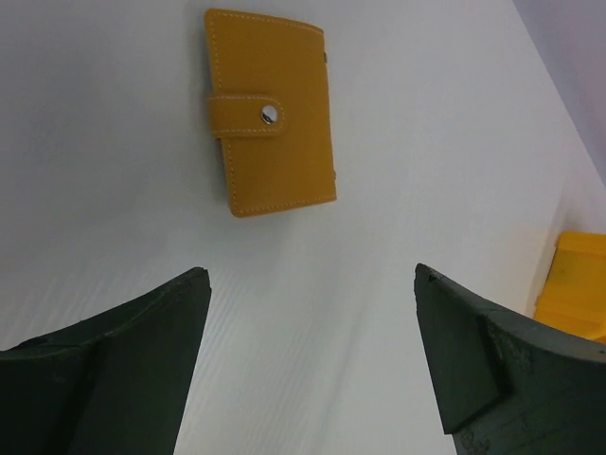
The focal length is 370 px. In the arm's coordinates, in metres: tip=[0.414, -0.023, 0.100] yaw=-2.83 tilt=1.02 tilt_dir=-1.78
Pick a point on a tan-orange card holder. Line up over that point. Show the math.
Tan-orange card holder: at (268, 101)
Where the gripper would land: (225, 257)
Offset right in the image ≈ 0.013 m
Offset up in the image ≈ 0.084 m
Image right, in the arm's axes = (cos(yaw), sin(yaw)) = (cos(-2.83), sin(-2.83)) = (-0.952, -0.307)
Image up, in the arm's axes = (-sin(yaw), cos(yaw)) = (0.307, -0.952)
Move = offset right × image right + offset up × image up = 0.013 × (-0.952, -0.307) + 0.084 × (0.307, -0.952) = (0.013, -0.084) m
Goal = tip + move = (0.414, -0.023) + (0.013, -0.084) = (0.427, -0.107) m
Length of the move = √(0.013² + (-0.084)²) = 0.085 m
Already lined up (within 0.02 m)? 0.085 ≥ 0.02, so no
